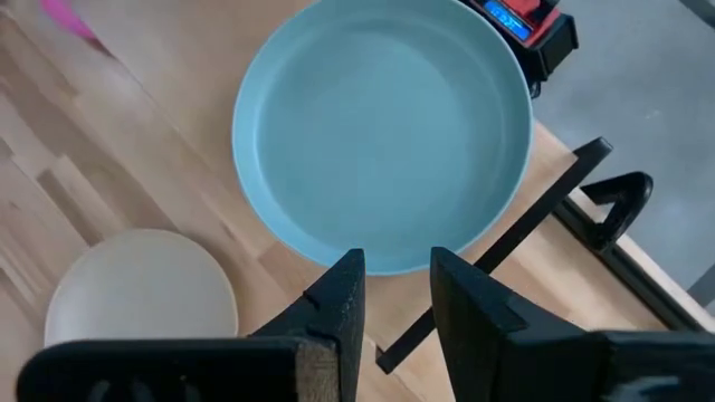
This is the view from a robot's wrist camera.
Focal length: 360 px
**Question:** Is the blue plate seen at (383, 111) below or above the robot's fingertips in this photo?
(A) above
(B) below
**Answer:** A

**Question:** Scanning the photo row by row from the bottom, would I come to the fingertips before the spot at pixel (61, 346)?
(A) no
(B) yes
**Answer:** A

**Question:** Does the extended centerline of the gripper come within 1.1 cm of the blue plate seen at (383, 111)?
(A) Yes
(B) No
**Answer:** B

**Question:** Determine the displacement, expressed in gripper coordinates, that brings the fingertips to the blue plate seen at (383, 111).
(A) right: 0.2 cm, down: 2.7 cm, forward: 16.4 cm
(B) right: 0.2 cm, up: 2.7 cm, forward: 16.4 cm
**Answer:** B

